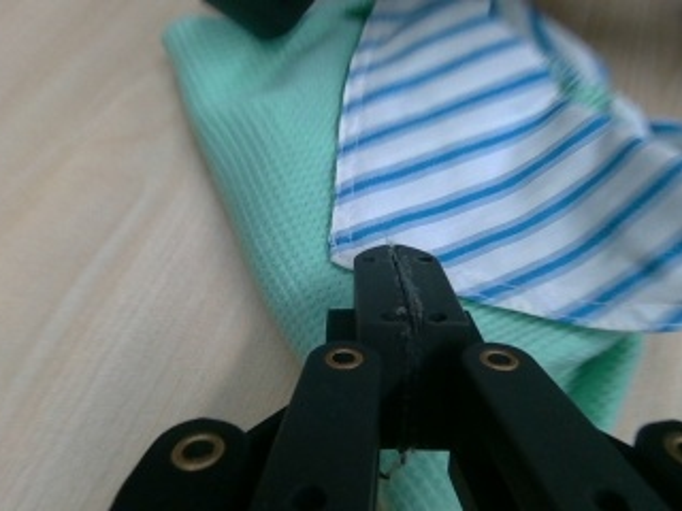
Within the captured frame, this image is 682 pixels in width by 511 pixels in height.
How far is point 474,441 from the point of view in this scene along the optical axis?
6.6 centimetres

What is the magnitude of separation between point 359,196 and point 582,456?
9.0 cm

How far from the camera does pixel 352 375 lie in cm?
6.6

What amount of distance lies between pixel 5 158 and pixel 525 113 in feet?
0.580

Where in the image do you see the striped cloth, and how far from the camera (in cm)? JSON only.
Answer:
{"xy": [529, 169], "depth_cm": 15.2}

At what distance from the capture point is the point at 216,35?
0.163 metres

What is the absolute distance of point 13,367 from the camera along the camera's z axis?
0.124 meters

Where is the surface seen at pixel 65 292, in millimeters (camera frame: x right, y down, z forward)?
(-79, 11, 133)

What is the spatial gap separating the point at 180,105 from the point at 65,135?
1.50 inches

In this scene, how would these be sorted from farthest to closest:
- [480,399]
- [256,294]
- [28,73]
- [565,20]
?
1. [565,20]
2. [28,73]
3. [256,294]
4. [480,399]

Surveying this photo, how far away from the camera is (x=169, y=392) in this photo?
4.97 inches

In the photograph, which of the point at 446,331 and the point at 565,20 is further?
the point at 565,20

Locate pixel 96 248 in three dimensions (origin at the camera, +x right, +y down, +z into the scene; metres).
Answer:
(-0.073, -0.002, 0.140)

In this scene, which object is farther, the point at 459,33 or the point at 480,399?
the point at 459,33

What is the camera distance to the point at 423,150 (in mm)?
152

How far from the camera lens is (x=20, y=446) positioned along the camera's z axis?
117mm

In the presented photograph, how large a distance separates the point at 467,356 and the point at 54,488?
10.9 centimetres

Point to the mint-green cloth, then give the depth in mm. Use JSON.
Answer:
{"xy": [263, 160], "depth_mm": 137}

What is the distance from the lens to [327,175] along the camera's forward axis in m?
0.135
